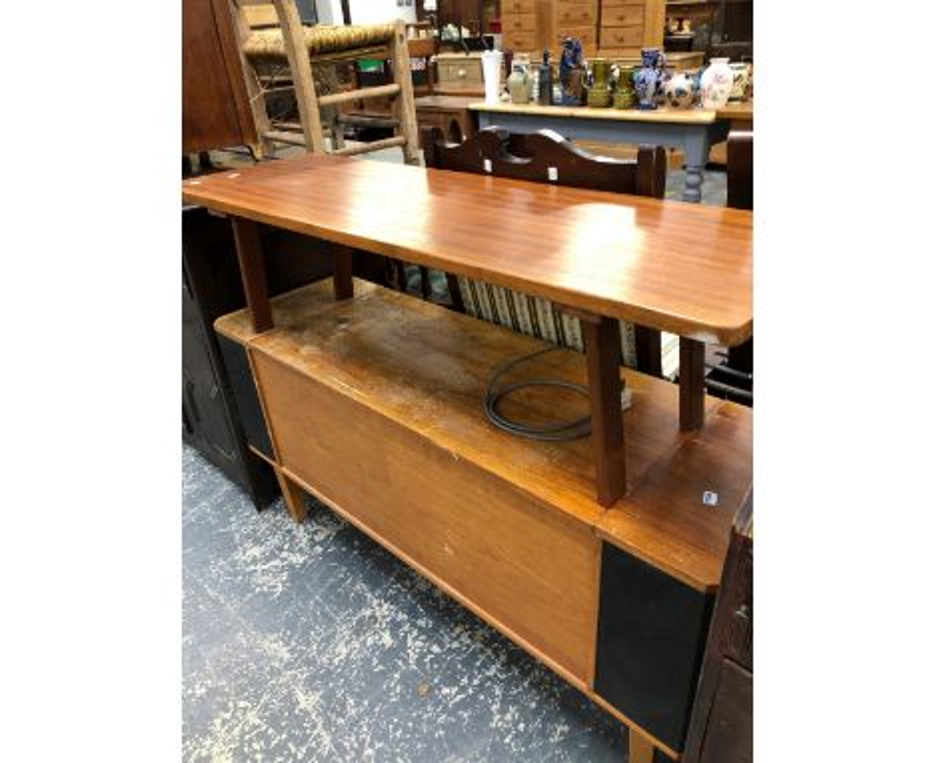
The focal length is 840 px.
The real-world width of the black electrical cable is close to 0.24 meters.
Width-wise, the ceramic vase seen at 650,76 comes in at 0.12 meters.
Measured end to end, the ceramic vase seen at 650,76 is approximately 0.26 meters.
The background table seen at 620,130 and the ceramic vase seen at 650,76 are 0.25 meters apart.
